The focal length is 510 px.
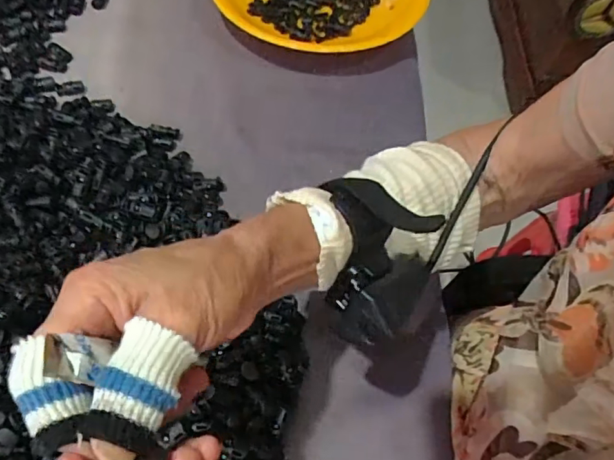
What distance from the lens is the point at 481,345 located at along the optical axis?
0.413m

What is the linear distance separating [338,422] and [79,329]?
0.238m

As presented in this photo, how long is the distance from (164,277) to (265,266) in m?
0.055

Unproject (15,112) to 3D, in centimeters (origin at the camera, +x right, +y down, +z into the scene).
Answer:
(-26.9, -10.8, 44.8)

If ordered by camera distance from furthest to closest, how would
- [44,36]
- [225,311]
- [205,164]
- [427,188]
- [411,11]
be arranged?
[411,11]
[44,36]
[205,164]
[427,188]
[225,311]

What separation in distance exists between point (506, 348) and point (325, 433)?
0.136 metres

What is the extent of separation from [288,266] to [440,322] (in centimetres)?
20.0

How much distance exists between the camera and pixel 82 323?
18.3cm

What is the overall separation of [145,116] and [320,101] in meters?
0.178

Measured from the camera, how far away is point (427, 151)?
344 mm

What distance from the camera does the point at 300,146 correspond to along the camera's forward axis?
1.654 ft

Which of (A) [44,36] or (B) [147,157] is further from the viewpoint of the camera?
(A) [44,36]

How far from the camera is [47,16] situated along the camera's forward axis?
0.549m

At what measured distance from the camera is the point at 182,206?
1.395 feet

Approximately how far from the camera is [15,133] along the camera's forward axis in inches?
16.78

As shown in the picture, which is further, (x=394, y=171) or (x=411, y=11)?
(x=411, y=11)

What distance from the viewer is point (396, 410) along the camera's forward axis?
37.4 centimetres

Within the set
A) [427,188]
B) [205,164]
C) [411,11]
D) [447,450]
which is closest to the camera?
[427,188]

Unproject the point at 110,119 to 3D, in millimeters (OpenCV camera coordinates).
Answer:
(-189, -105, 473)

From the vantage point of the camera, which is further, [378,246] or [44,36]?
[44,36]

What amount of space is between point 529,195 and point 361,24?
13.32 inches

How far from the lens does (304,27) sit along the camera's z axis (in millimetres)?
591

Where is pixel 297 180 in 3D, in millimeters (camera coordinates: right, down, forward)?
(-11, -49, 509)
